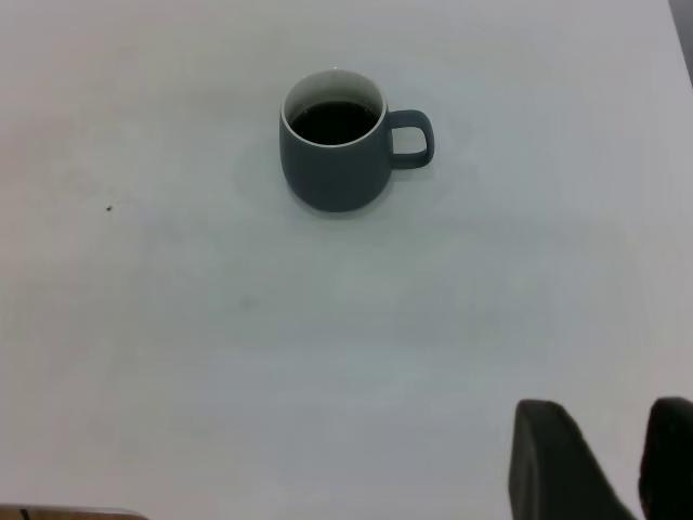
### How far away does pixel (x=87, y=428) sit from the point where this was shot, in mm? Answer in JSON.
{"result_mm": 494}

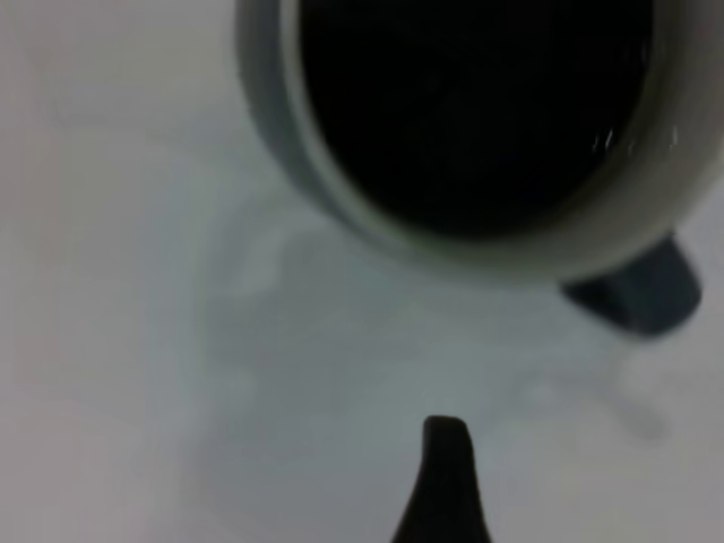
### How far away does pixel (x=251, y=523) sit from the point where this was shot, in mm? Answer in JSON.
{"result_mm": 258}

